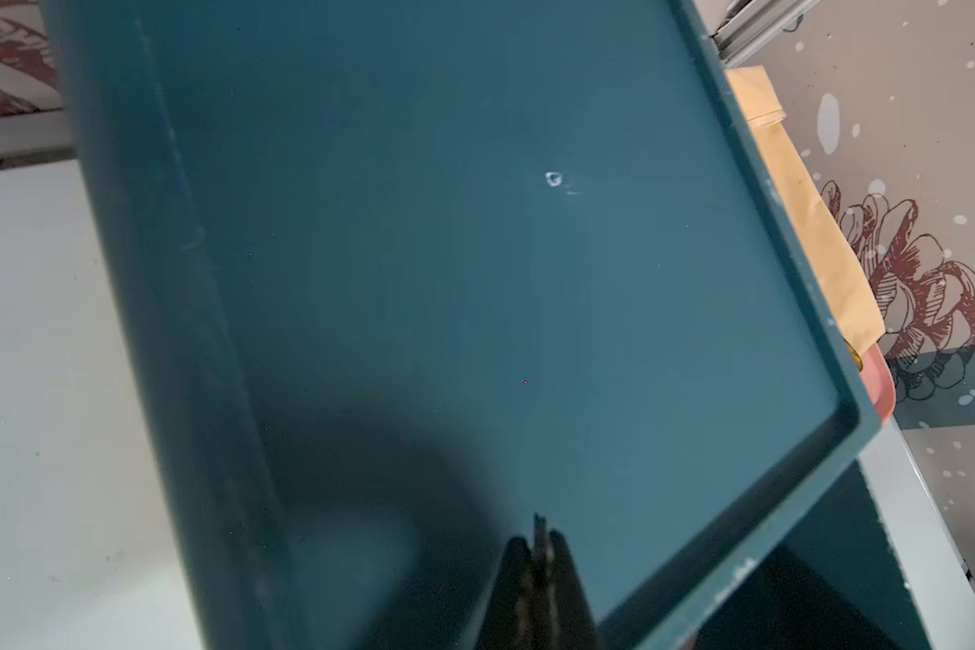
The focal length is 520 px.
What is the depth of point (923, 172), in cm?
55.9
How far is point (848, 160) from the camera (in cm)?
61.5
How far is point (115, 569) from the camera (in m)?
0.233
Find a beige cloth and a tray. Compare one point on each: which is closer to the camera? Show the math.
Beige cloth: pixel (827, 251), depth ≈ 56.4 cm
Tray: pixel (470, 302), depth ≈ 11.2 cm
Compare the depths: 11.2 < 56.4
Closer to the camera: tray
